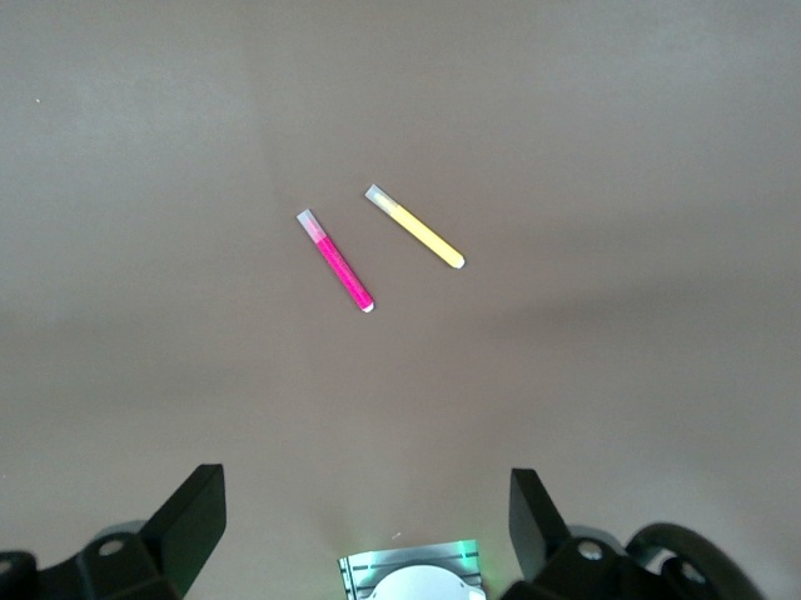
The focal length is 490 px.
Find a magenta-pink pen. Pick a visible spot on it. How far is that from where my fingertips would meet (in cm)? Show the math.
Where the fingertips would meet: pixel (371, 478), depth ≈ 16.4 cm
Magenta-pink pen: pixel (307, 219), depth ≈ 52.3 cm
Forward = object depth - fingertip depth = 52.3 - 16.4 = 35.9 cm
Right of the fingertips ≈ -9.3 cm
Down from the fingertips ≈ -14.9 cm
Total distance = √(forward² + right² + down²) = √(35.9² + (-9.3)² + (-14.9)²) = 40.0 cm
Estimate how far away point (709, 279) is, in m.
0.556
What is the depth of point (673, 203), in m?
0.529
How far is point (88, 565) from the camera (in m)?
0.099
